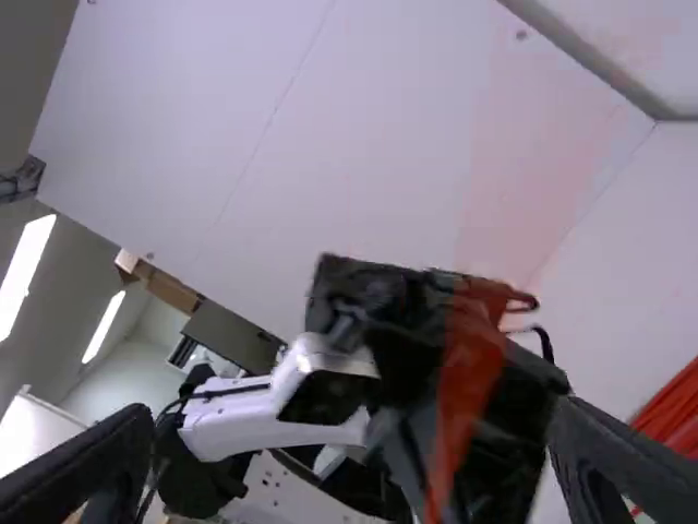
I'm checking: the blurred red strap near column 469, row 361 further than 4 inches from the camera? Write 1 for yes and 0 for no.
1
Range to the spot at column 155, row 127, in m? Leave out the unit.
0.782
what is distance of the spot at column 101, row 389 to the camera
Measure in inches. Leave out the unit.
158.3
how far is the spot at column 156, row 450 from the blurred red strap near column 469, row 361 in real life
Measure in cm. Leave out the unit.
29.9
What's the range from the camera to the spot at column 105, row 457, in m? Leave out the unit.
0.077
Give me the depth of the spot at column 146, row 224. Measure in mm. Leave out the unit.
846
